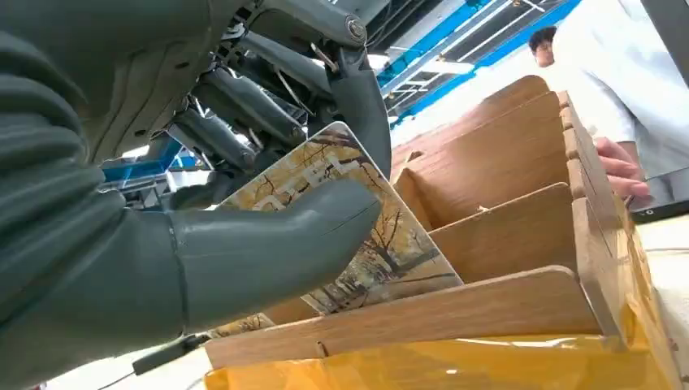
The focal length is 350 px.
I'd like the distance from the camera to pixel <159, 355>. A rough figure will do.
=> I'd estimate 69 cm.
